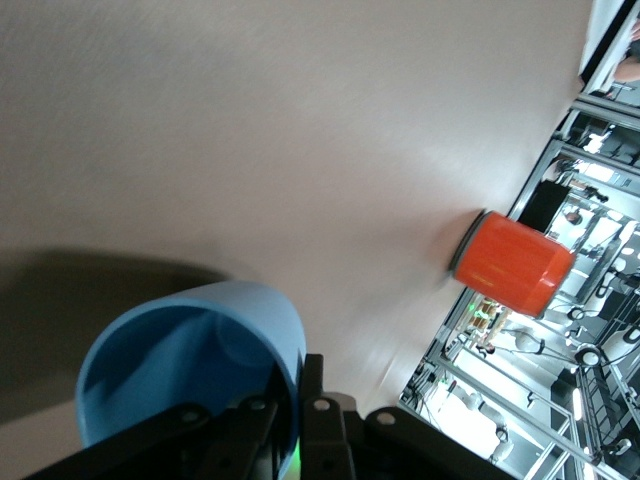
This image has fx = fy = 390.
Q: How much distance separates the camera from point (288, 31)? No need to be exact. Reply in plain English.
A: The estimated depth of point (288, 31) from the camera is 7 inches.
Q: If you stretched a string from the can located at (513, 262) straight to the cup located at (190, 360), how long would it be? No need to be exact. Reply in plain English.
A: Between the can located at (513, 262) and the cup located at (190, 360), the distance is 30 inches.
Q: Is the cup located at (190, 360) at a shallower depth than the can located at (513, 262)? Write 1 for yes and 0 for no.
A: 1
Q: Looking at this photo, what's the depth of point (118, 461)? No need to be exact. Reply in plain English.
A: The scene depth at point (118, 461) is 4 inches.
